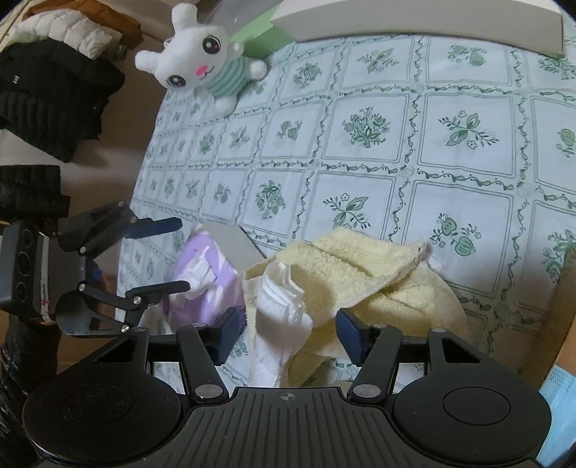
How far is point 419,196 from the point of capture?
0.191 meters

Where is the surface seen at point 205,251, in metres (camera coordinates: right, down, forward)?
(-0.082, 0.003, 0.261)

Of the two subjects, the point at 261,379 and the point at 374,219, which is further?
the point at 374,219

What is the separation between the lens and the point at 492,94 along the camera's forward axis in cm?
14.5

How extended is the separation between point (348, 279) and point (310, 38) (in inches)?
13.04

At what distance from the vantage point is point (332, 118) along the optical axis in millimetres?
259

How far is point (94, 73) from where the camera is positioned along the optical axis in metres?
0.659

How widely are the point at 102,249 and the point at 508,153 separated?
36.8 cm

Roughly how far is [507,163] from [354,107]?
0.522ft

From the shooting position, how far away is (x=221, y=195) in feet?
1.212

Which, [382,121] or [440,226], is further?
[382,121]

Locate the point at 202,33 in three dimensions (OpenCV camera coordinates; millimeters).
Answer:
(-114, -288, 262)

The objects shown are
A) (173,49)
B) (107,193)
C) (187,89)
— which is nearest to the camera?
(173,49)

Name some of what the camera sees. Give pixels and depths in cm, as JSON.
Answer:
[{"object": "yellow towel", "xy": [364, 274], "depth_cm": 18.3}, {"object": "pack", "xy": [205, 284], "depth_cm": 25.2}, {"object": "roll", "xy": [281, 317], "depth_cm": 15.2}]

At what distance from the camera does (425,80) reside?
189 mm

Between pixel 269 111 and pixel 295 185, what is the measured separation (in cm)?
13.2

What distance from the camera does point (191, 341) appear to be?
0.089 m

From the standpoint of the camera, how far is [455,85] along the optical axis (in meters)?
0.169
